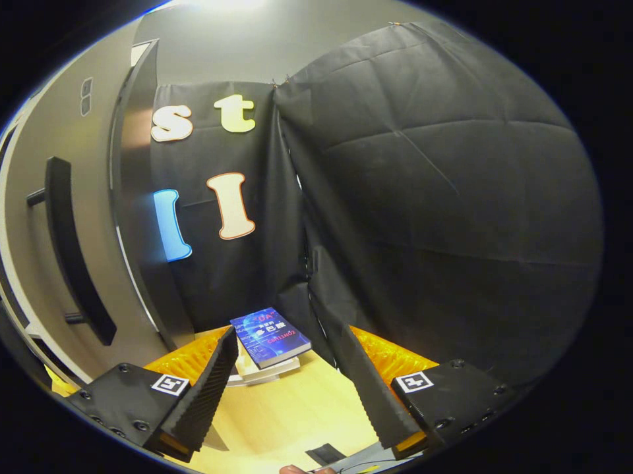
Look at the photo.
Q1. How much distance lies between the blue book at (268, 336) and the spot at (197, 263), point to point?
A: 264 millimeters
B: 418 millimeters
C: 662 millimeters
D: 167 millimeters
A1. B: 418 millimeters

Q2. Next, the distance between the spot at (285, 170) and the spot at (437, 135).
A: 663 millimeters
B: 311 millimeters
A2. A: 663 millimeters

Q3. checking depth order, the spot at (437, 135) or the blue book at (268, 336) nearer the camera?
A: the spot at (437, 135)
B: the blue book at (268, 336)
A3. A: the spot at (437, 135)

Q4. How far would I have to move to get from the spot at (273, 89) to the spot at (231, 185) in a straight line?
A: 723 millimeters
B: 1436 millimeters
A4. A: 723 millimeters

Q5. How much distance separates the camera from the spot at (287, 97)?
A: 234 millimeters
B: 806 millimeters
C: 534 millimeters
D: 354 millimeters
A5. B: 806 millimeters

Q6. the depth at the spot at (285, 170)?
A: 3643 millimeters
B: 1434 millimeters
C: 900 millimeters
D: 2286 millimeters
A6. C: 900 millimeters

